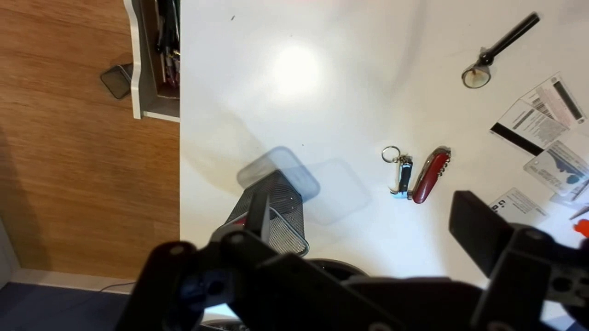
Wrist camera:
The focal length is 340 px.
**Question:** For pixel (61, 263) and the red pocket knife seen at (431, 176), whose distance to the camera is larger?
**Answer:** Pixel (61, 263)

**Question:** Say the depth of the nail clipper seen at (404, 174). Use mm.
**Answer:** 490 millimeters

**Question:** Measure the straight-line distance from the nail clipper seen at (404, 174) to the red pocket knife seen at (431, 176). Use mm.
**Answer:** 37 millimeters

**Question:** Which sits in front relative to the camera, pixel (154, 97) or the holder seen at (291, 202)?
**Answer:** The holder seen at (291, 202)

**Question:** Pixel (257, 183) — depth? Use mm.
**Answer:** 511 millimeters

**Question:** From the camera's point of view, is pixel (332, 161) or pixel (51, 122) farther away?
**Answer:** Pixel (51, 122)

